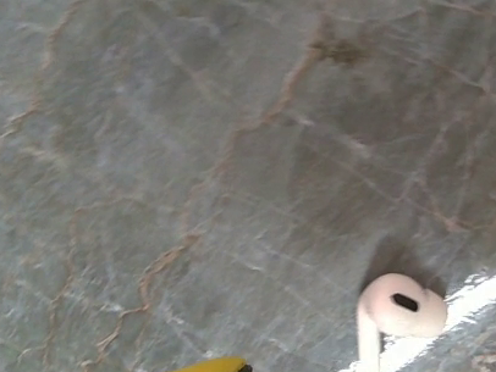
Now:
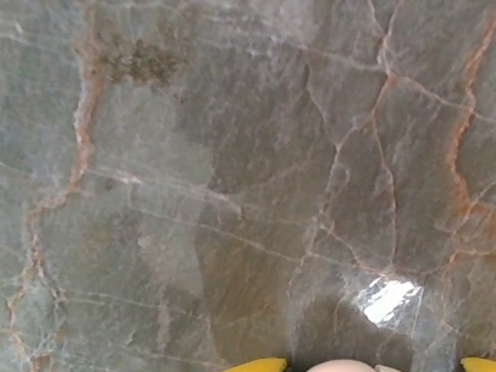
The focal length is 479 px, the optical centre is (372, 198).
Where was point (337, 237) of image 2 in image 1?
[425, 189]
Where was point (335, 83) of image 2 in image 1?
[452, 89]
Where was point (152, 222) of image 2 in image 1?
[308, 153]
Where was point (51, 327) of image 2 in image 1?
[211, 214]
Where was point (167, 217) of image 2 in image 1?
[320, 152]
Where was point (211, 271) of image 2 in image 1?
[335, 196]
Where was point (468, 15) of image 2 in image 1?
out of view
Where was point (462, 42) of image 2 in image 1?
out of view
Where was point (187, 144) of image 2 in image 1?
[350, 107]
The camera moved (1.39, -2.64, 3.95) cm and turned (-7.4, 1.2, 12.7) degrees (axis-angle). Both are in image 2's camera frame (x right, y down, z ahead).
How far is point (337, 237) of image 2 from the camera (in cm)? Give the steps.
Match in image 1: (425, 189)
Lens distortion: small
Corrected for the turn = (425, 189) rotated by (7.4, -1.2, -12.7) degrees = (405, 117)
Parallax in y = 117 − 237 = -120 px
Pixels from centre = 117 − 198 = -81 px
Depth = (focal length × move down − pixels from centre × move ahead) / parallax = (479 × (-2.64) − (-81) × 3.95) / (-120) = (-1264.56 − (-319.95)) / (-120) = -944.61 / (-120) = 7.9 cm
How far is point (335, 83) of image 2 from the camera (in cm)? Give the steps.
Match in image 1: (452, 89)
Lens distortion: small
Corrected for the turn = (452, 89) rotated by (7.4, -1.2, -12.7) degrees = (411, 8)
Parallax in x = 411 − 335 = 76 px
Pixels from centre = 411 − 372 = 39 px
Depth = (focal length × move right − pixels from centre × move ahead) / parallax = (479 × 1.39 − 39 × 3.95) / 76 = (665.81 − 154.05) / 76 = 511.76 / 76 = 6.7 cm
